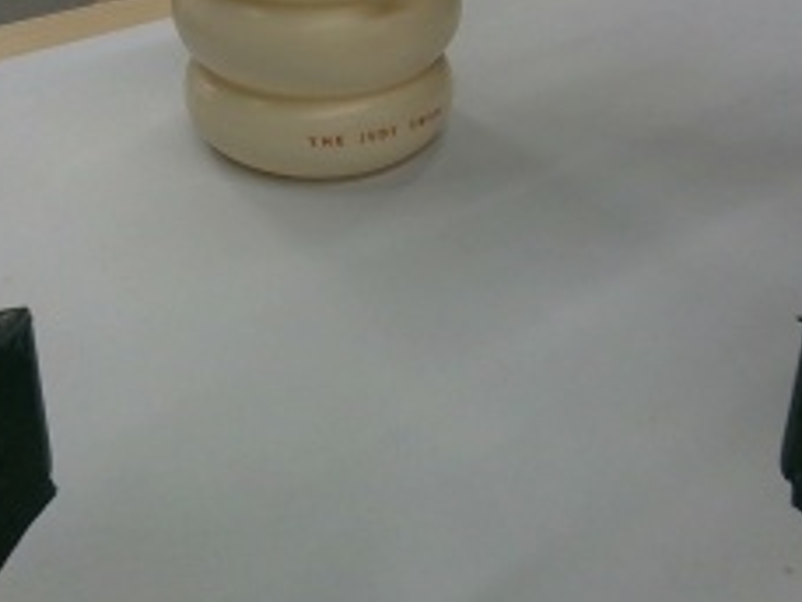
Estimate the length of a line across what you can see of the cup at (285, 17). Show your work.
Physical span ≈ 9.5 cm
Edge pixels: (176, 17), (457, 17)
Span in the image = 457 - 176 = 281 px
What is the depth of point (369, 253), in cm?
25.0
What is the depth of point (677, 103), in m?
0.332
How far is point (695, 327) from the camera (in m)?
0.227
